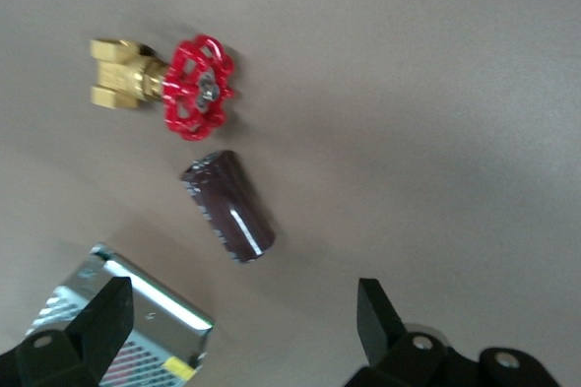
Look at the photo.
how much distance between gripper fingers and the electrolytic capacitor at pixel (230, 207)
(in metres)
around 0.058 m
